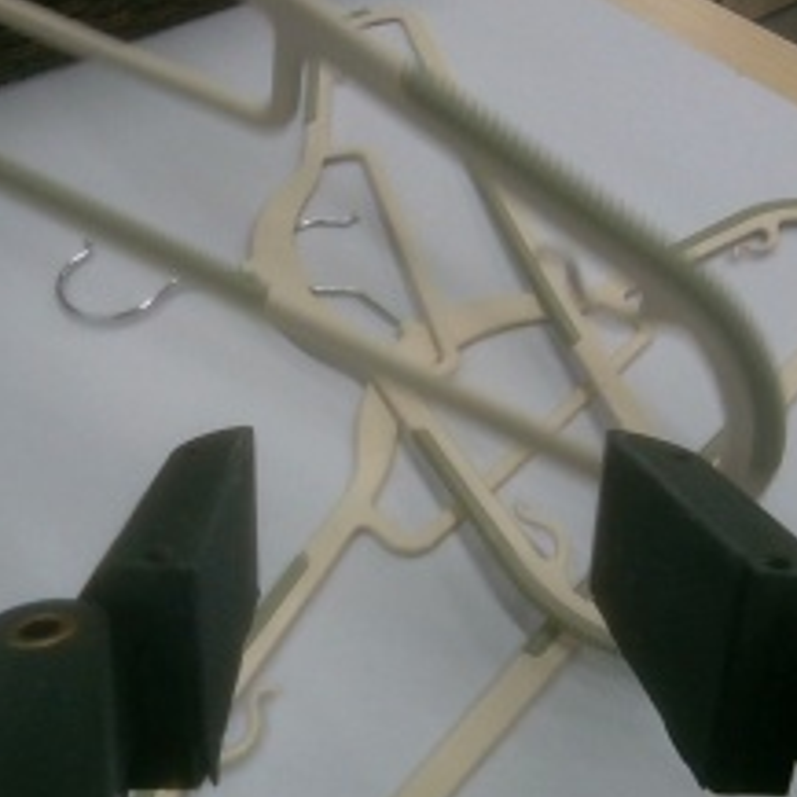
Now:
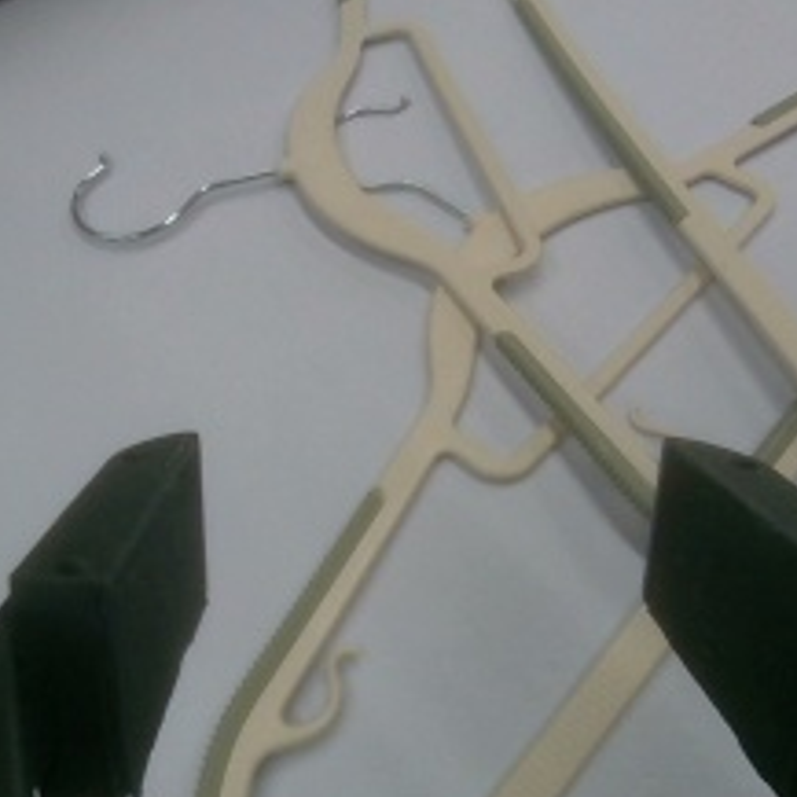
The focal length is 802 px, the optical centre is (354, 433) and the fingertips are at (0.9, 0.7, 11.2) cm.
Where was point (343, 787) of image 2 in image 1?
out of view
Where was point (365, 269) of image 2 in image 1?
[308, 364]
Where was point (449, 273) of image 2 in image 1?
[381, 372]
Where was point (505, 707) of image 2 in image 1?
[394, 742]
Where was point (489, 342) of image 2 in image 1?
[407, 435]
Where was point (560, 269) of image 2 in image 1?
[471, 377]
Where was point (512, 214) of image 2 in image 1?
[436, 326]
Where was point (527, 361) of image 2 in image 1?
[436, 454]
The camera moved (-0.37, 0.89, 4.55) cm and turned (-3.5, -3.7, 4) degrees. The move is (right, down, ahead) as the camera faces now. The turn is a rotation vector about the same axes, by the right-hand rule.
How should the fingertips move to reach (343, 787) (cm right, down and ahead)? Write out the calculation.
In image 1: out of view, so can't triangulate
Depth by eye ≈ 18.5 cm
Right of the camera = (x − centre x) × depth / focal length = (343 − 354) × 18.5 / 802 = -0.3 cm
Down from the camera = (y − centre y) × depth / focal length = (787 − 433) × 18.5 / 802 = 8.2 cm
Offset = (right, down, depth) − fingertips = (-0.3, 8.2, 18.5) − (0.9, 0.7, 11.2) = (-1.2, 7.5, 7.3) cm
Would closing now pinch that exact spot? no
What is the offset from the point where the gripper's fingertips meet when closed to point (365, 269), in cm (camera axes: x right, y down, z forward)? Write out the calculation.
In image 1: (308, 364)
Lens distortion: small
Without the rotation = (308, 364) rotated by (3.5, 3.7, -4) degrees = (353, 316)
Disparity in y = 316 − 269 = 47 px
Pixels from centre = 316 − 433 = -117 px
Depth = (focal length × move down − pixels from centre × move ahead) / disparity = (802 × 0.89 − (-117) × 4.55) / 47 = (713.78 − (-532.35)) / 47 = 1246.13 / 47 = 26.5 cm
Right of the camera = (x − centre x) × depth / focal length = (365 − 354) × 26.5 / 802 = 0.4 cm
Down from the camera = (y − centre y) × depth / focal length = (269 − 433) × 26.5 / 802 = -5.4 cm
Offset = (right, down, depth) − fingertips = (0.4, -5.4, 26.5) − (0.9, 0.7, 11.2) = (-0.5, -6.1, 15.3) cm
Would closing now pinch that exact spot? no
